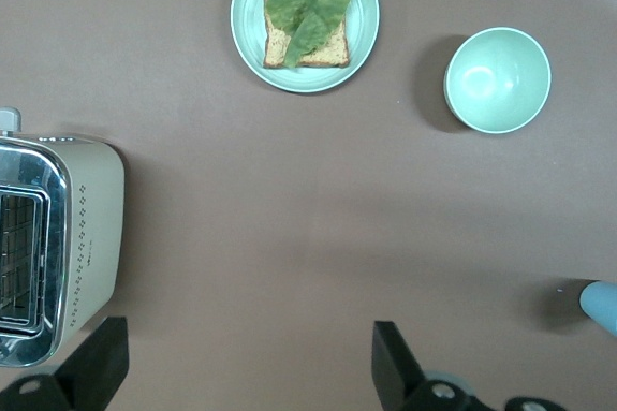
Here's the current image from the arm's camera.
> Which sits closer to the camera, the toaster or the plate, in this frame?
The toaster
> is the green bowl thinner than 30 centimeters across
Yes
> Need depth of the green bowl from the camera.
57.7 centimeters
